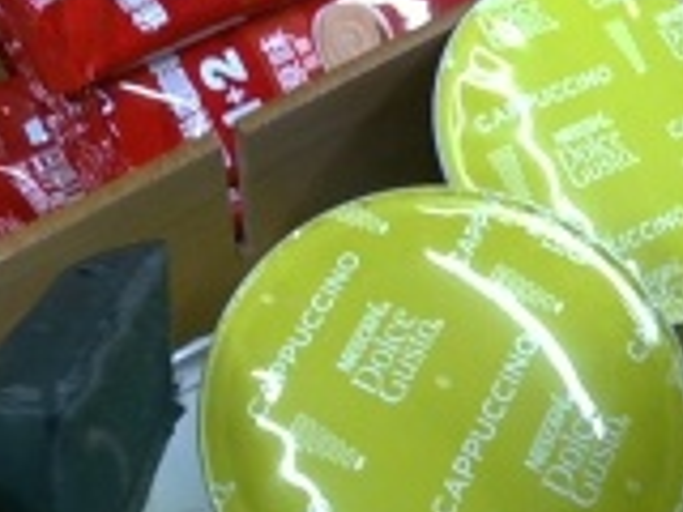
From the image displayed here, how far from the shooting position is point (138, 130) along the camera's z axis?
0.485ft

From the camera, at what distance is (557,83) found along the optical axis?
12.4 cm

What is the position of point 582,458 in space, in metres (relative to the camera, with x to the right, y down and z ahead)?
(0.025, 0.021, 0.094)

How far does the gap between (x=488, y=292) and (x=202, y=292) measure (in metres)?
0.056

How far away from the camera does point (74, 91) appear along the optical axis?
0.145 metres

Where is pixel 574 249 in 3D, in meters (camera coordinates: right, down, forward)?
(0.027, -0.001, 0.106)

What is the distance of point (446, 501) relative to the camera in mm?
93

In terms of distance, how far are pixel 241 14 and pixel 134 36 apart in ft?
0.057

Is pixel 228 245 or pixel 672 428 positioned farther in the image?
pixel 228 245

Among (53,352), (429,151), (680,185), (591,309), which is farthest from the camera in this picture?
(429,151)

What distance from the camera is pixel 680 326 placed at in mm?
120

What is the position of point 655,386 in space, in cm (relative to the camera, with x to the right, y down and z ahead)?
(2.9, 1.2, 8.5)

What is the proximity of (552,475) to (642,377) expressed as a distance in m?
0.013

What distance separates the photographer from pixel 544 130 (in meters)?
0.122

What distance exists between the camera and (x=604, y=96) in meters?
0.125

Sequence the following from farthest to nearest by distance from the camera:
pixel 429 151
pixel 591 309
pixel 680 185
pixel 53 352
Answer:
pixel 429 151 > pixel 680 185 > pixel 591 309 > pixel 53 352

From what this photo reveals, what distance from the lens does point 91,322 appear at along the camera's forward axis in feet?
0.261

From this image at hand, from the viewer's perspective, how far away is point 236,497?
92 mm

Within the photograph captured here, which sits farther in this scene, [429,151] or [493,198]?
[429,151]

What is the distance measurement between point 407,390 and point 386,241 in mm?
18

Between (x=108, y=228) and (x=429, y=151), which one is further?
(x=429, y=151)
